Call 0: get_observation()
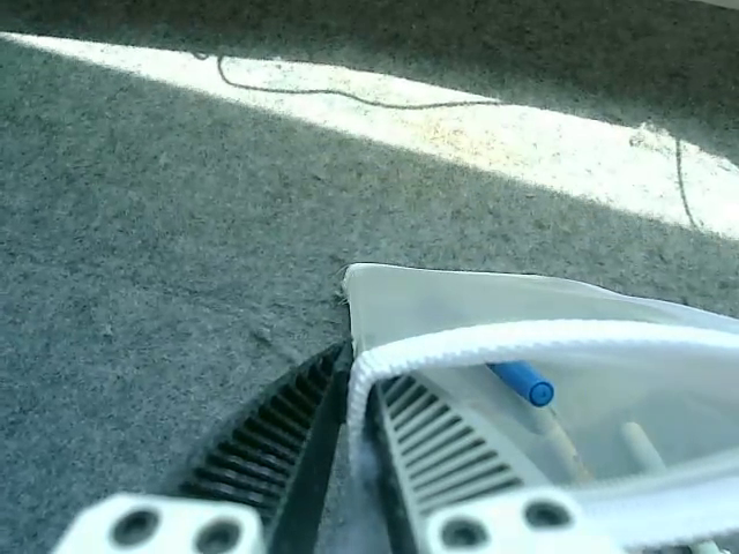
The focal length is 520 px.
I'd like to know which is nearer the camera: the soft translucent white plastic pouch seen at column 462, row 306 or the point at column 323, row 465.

the point at column 323, row 465

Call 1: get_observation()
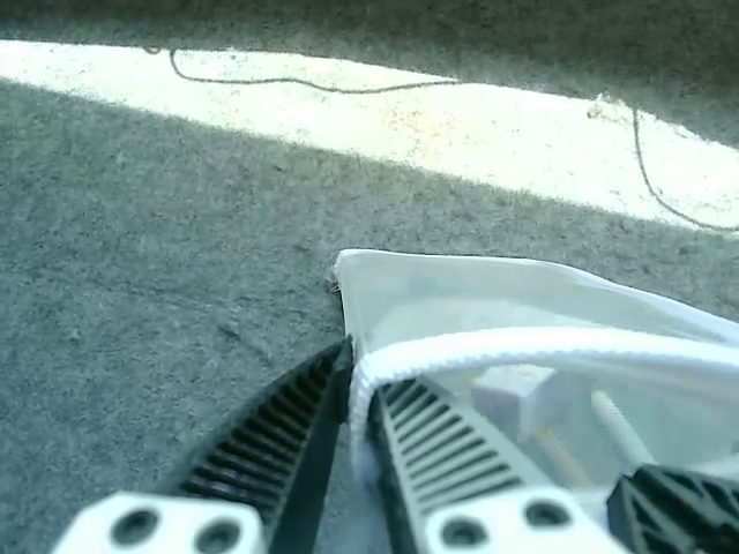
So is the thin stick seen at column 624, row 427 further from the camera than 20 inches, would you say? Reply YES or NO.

NO

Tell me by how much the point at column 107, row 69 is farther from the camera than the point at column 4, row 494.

3 inches

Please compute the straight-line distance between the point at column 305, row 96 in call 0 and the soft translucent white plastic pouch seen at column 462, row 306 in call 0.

7 inches

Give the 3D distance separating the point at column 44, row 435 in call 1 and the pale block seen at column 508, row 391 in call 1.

10 inches

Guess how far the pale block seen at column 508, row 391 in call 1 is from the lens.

11 inches

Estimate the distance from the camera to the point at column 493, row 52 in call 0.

14 inches

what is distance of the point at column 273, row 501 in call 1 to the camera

3 inches

